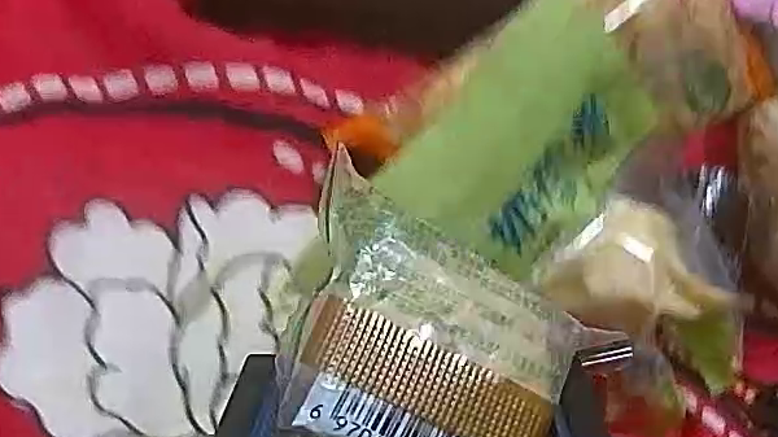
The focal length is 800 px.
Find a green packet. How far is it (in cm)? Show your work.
Position in the image: (519, 158)
Endpoints: (465, 81), (606, 197)
Apparent size = √((606 − 465)² + (197 − 81)²) = 183 px
Actual size ≈ 3.8 cm
Depth = focal length × actual size ÷ apparent size = 800 × 3.8 ÷ 183 = 16.6 cm
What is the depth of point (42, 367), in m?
0.13
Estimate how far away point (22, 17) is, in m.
0.16
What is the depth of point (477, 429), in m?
0.10
